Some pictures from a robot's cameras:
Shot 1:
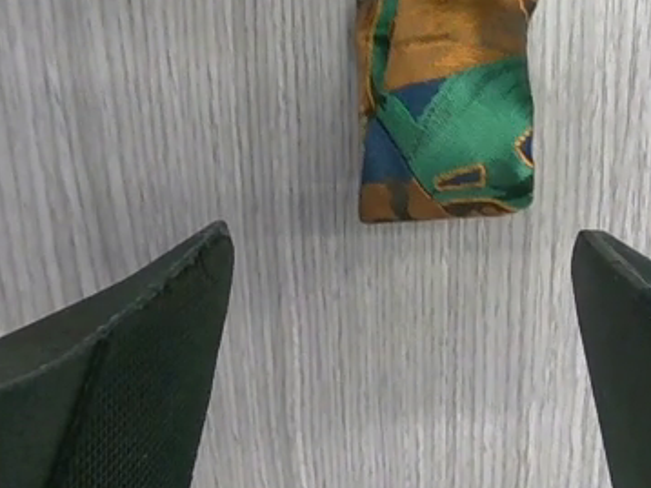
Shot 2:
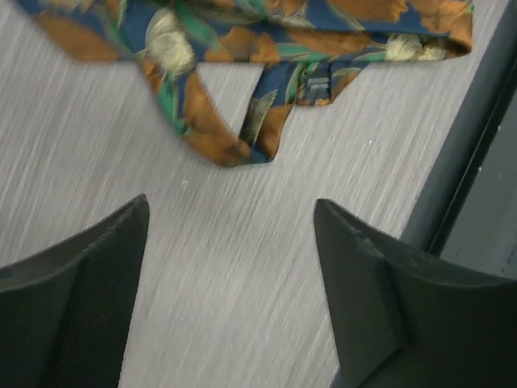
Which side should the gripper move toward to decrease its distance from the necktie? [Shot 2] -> left
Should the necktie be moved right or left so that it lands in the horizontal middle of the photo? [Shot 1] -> left
